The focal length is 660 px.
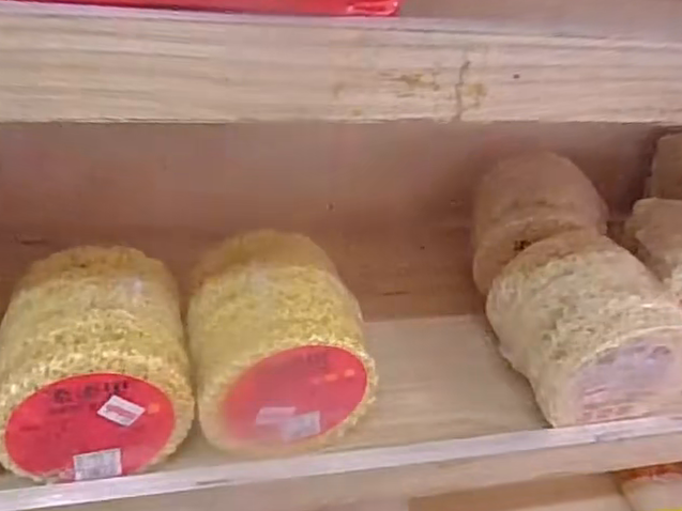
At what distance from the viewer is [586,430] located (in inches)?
19.25

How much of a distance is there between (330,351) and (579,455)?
0.229 m

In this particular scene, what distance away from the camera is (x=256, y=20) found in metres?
0.263

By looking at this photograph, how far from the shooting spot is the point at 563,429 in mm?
483

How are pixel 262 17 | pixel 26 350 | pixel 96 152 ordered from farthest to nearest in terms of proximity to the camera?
1. pixel 96 152
2. pixel 26 350
3. pixel 262 17

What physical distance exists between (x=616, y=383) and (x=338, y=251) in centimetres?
37.4

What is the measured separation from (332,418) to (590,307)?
19.4cm

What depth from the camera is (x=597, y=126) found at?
745mm

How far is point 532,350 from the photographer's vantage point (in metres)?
0.486

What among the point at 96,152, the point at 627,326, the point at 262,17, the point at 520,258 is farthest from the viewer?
the point at 96,152

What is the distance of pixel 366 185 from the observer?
2.435 ft

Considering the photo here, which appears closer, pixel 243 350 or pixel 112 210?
pixel 243 350

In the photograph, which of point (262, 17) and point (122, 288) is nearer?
point (262, 17)

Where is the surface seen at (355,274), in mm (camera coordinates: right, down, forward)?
(18, 23, 792)

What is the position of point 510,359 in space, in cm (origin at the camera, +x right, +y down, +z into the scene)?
(13.1, 8.1, 51.6)

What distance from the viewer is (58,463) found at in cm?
39.1

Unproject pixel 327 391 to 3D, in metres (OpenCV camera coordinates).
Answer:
(-0.009, 0.087, 0.419)

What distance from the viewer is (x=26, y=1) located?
24.4cm

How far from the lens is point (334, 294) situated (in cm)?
43.9

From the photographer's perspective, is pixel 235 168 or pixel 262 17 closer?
pixel 262 17

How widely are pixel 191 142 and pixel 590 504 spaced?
631mm

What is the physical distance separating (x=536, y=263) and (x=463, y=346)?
0.183m

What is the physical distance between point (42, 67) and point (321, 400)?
0.860 feet
